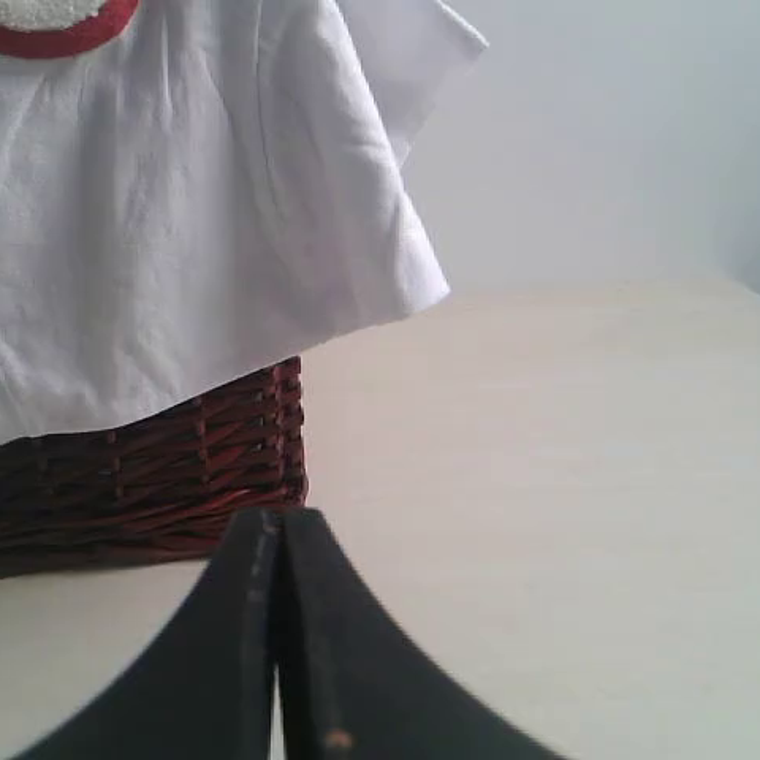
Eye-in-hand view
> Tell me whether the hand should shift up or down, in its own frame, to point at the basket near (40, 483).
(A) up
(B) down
B
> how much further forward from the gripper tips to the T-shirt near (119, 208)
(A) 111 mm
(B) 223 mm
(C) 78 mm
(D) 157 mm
B
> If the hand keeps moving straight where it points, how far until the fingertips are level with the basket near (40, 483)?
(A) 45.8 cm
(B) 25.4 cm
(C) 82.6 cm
B
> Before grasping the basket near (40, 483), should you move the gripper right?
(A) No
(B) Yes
A
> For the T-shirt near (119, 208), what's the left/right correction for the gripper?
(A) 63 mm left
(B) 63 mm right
A
